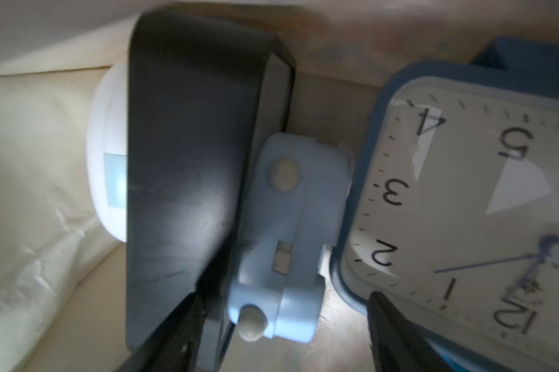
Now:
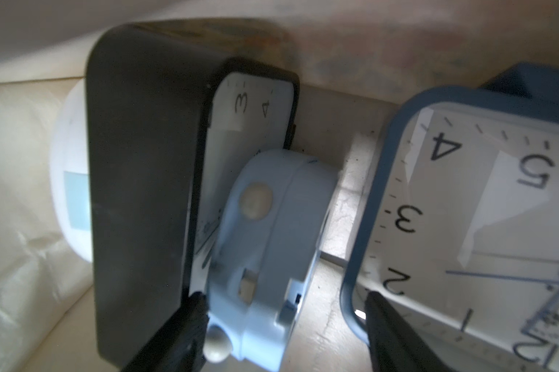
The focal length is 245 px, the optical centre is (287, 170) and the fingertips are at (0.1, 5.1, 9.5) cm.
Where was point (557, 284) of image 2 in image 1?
[535, 253]
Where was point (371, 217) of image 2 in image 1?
[358, 191]
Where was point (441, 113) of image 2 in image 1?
[426, 90]
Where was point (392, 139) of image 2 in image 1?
[377, 114]
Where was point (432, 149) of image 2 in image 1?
[418, 124]
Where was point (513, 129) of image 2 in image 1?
[494, 103]
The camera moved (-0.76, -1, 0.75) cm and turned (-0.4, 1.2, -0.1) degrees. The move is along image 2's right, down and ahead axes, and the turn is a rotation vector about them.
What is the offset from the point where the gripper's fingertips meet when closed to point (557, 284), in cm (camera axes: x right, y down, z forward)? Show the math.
In image 1: (535, 253)
Lens distortion: small
Without the rotation = (535, 253) rotated by (0.4, -1.2, 0.1) degrees = (524, 250)
Shift in y = 250 - 284 = -34 px
Pixels from centre = 250 - 170 = 80 px
Depth = (focal length * move down - pixels from centre * move ahead) / shift = (245 * (-1) - 80 * 0.75) / (-34) = (-245 - 60) / (-34) = -305 / (-34) = 9.0 cm
Right of the camera: about 9.9 cm
Down from the camera: about 3.9 cm
From the fingertips = (right, down, depth) - fingertips = (9.9, 3.9, 9.0) - (0.1, 5.1, 9.5) = (9.8, -1.2, -0.5) cm
Between the fingers? no
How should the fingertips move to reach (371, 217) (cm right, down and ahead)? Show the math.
In image 1: (358, 191)
Lens distortion: small
Without the rotation = (358, 191) rotated by (0.4, -1.2, 0.1) degrees = (352, 189)
Shift in y = 189 - 217 = -28 px
Pixels from centre = 189 - 170 = 19 px
Depth = (focal length * move down - pixels from centre * move ahead) / shift = (245 * (-1) - 19 * 0.75) / (-28) = (-245 - 14.25) / (-28) = -259.25 / (-28) = 9.3 cm
Right of the camera = (x - centre x) * depth / focal length = (371 - 287) * 9.3 / 245 = 3.2 cm
Down from the camera = (y - centre y) * depth / focal length = (217 - 170) * 9.3 / 245 = 1.8 cm
From the fingertips = (right, down, depth) - fingertips = (3.2, 1.8, 9.3) - (0.1, 5.1, 9.5) = (3.1, -3.3, -0.2) cm
Between the fingers? no
